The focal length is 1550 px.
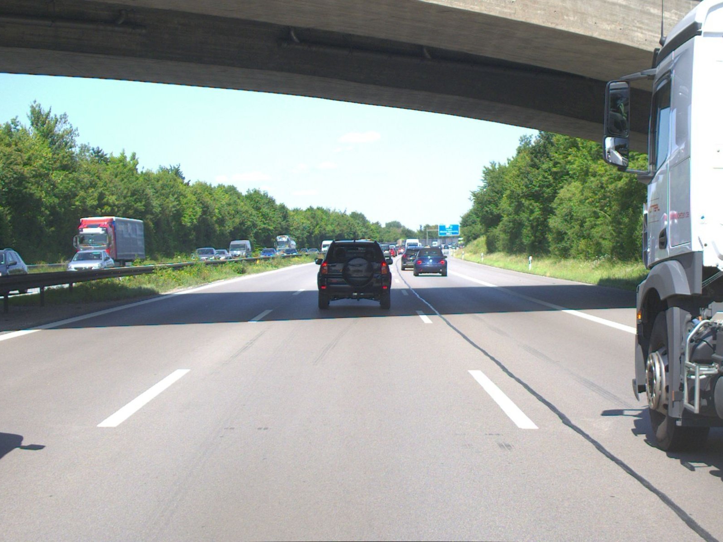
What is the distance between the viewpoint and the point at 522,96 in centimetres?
4679

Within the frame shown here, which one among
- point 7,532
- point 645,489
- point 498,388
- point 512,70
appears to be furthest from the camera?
point 512,70

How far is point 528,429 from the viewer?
12855 millimetres

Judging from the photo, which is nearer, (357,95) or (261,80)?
(261,80)

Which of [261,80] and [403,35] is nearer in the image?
[403,35]

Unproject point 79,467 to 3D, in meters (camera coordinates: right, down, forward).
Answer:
(-1.92, 1.33, 10.58)

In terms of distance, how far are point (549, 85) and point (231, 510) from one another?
39908mm

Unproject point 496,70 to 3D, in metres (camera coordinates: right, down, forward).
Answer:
(4.01, -5.90, 45.81)

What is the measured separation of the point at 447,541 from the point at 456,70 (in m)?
37.5

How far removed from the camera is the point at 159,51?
3748 cm

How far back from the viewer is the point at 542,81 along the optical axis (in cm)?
4739

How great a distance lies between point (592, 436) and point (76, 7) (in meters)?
25.8

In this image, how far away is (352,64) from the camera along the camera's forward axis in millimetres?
41949

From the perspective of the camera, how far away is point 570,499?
940 centimetres

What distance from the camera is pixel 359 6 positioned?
102 ft

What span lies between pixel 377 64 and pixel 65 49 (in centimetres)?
983

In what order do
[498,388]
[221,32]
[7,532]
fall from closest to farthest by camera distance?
[7,532], [498,388], [221,32]

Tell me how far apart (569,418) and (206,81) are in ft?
102

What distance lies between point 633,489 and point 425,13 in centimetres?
2306

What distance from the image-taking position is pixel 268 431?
12.6 metres

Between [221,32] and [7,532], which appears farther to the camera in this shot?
[221,32]

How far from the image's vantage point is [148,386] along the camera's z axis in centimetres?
1646

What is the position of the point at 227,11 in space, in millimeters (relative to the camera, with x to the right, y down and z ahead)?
(-2762, -5327, 31908)
